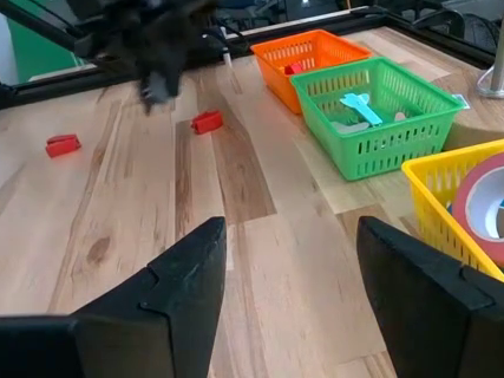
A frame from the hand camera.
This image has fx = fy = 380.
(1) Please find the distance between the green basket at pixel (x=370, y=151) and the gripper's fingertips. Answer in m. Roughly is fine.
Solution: 0.23 m
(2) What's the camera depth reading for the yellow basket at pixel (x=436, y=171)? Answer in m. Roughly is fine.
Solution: 0.26 m
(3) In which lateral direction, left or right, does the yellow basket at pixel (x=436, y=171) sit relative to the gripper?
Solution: right
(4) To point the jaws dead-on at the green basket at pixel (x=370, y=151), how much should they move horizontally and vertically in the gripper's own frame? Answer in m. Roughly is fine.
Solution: 0.08 m right and 0.05 m down
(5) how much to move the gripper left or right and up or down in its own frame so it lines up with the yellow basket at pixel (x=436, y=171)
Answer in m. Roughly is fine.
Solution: 0.11 m right and 0.04 m down
